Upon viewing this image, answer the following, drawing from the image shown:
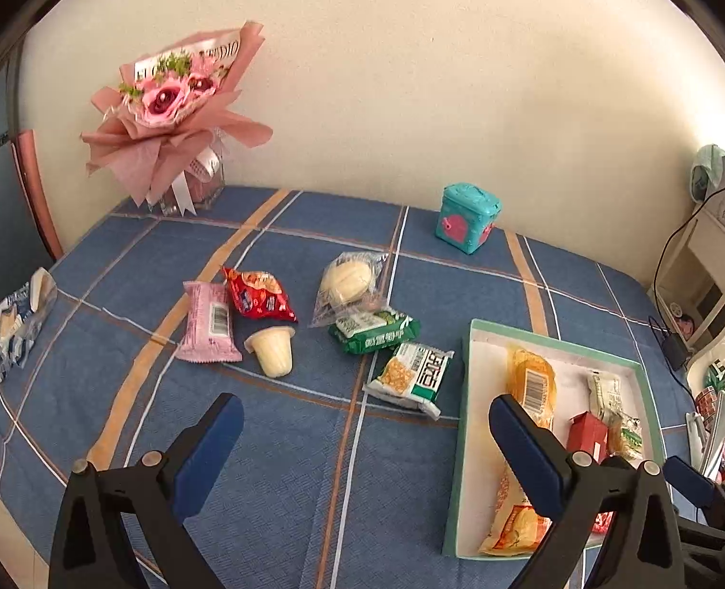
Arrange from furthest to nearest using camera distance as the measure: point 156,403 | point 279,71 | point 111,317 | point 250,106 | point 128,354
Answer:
point 250,106
point 279,71
point 111,317
point 128,354
point 156,403

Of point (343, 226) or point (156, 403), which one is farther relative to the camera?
point (343, 226)

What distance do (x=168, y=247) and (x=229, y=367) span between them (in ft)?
0.847

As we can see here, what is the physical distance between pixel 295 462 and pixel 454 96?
558 mm

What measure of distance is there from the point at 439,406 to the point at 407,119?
1.507 ft

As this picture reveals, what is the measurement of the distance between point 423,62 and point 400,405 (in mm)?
509

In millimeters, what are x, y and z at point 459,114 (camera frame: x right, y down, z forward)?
(166, -317, 424)

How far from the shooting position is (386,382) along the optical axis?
0.241 meters

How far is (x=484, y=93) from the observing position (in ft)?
1.264

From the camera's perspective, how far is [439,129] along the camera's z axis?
451 mm

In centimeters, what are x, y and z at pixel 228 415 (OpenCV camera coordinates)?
(-4.5, 3.9, 8.4)

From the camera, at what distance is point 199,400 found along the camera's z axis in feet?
0.746

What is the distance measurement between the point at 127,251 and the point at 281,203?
28.9 cm

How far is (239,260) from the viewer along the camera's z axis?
36.7 centimetres

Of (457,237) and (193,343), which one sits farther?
(457,237)

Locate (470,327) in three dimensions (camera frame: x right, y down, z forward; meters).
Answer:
(0.110, 0.033, 0.283)

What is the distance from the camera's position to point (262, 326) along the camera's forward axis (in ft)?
0.970

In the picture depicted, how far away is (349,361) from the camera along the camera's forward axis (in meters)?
0.278

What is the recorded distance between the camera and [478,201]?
39.0 centimetres

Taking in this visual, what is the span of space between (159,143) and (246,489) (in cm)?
45.6

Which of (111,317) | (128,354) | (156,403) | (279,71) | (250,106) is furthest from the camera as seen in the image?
(250,106)

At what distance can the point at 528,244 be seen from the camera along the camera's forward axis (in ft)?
1.596

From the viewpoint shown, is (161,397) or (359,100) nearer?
(161,397)
